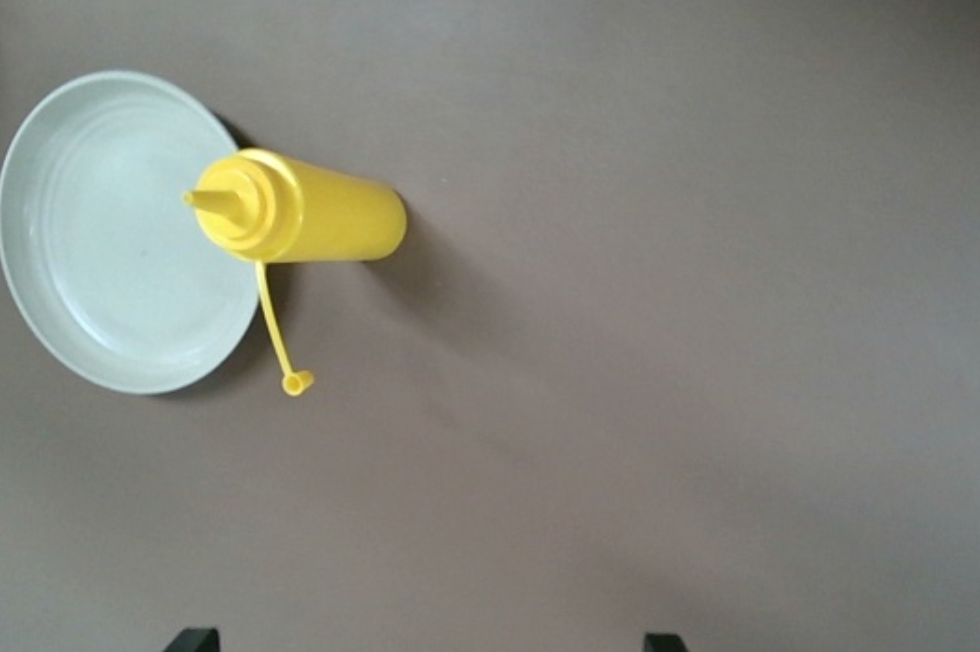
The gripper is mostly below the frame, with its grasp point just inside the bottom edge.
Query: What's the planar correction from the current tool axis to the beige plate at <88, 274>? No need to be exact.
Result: 0.25 metres to the left; 0.10 metres up
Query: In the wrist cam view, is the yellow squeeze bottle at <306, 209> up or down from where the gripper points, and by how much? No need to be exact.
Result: 0.12 metres up
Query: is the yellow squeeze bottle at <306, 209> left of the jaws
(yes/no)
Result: yes
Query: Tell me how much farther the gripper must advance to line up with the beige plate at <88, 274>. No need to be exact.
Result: ~0.33 metres
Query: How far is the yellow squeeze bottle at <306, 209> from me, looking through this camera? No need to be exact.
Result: ~0.29 metres
